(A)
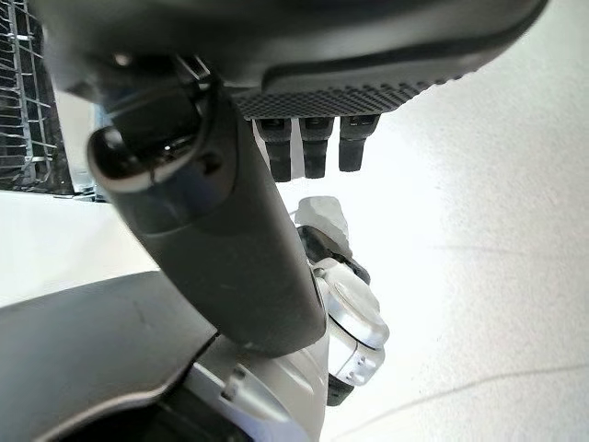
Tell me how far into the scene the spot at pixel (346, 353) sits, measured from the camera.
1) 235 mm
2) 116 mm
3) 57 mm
1) 235 mm
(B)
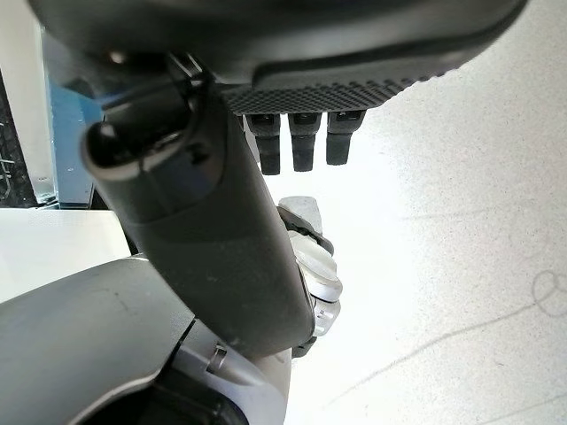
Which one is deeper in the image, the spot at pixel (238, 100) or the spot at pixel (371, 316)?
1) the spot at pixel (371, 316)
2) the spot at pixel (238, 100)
1) the spot at pixel (371, 316)
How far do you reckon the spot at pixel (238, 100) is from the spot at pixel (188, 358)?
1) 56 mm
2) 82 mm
2) 82 mm
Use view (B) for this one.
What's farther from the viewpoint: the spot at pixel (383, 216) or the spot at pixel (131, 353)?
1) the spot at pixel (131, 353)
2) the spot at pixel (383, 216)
2) the spot at pixel (383, 216)
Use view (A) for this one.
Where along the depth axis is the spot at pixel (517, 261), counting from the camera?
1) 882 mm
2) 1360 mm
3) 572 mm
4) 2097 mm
3) 572 mm
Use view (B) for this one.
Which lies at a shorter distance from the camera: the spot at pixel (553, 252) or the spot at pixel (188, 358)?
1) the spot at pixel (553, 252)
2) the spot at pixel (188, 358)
2) the spot at pixel (188, 358)
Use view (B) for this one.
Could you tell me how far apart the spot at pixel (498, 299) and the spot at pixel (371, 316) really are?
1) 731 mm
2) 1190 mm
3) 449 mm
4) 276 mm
4) 276 mm
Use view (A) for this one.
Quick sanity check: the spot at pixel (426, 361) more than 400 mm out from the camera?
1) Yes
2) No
1) Yes
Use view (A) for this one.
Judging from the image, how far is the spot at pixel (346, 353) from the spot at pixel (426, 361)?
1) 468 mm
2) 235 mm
1) 468 mm
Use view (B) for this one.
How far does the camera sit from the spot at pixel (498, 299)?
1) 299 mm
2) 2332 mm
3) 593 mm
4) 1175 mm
3) 593 mm
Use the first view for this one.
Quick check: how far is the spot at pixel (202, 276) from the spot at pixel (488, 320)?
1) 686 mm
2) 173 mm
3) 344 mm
1) 686 mm
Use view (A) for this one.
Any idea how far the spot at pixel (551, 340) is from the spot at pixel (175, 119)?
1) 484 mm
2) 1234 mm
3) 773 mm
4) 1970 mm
3) 773 mm
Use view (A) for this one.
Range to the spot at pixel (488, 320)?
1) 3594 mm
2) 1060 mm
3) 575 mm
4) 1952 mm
3) 575 mm
